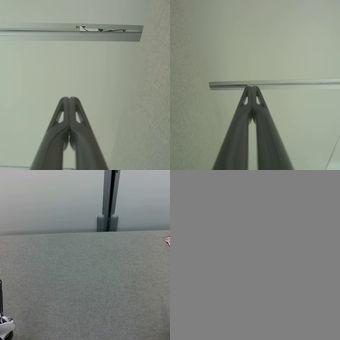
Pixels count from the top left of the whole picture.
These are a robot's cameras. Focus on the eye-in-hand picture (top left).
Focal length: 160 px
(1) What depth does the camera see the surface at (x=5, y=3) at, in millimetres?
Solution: 577 mm, roughly.
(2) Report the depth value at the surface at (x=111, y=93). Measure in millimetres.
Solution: Depth: 832 mm.
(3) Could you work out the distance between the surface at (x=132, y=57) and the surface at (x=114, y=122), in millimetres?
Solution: The distance is about 401 mm.
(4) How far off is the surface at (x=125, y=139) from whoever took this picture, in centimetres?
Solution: Approximately 42.9 cm.
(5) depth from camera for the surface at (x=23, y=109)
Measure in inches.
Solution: I'd say 33.9 in.
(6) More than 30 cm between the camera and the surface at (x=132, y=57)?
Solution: yep
